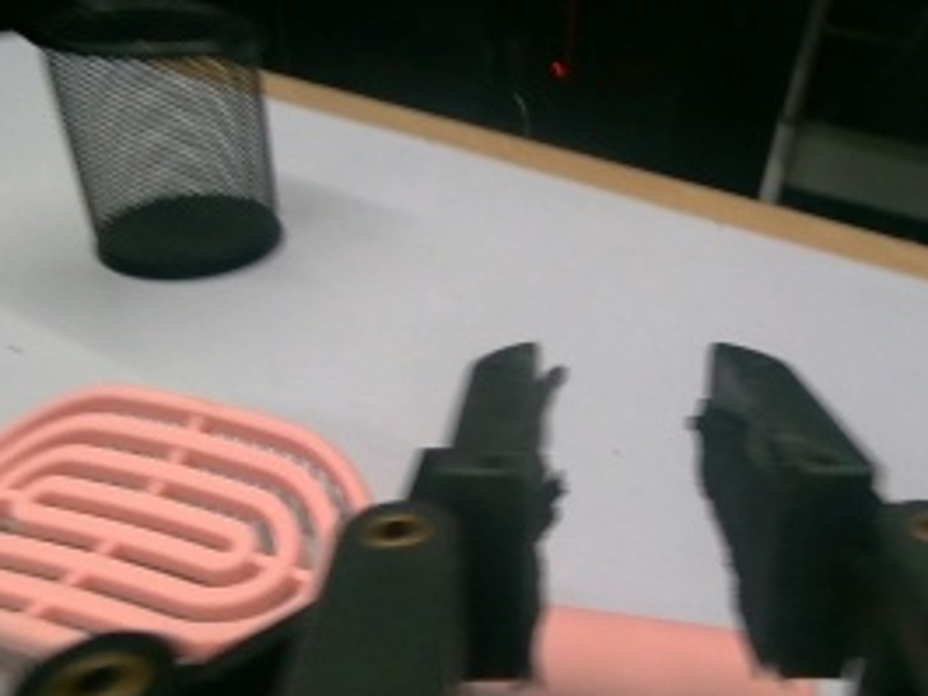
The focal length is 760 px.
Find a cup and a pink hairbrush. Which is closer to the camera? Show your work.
Cup: at (148, 57), depth ≈ 28.2 cm
Pink hairbrush: at (148, 505), depth ≈ 17.6 cm
Depths: 17.6 < 28.2
Closer: pink hairbrush
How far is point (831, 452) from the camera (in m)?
0.077
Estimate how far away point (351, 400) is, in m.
0.277
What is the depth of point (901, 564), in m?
0.064
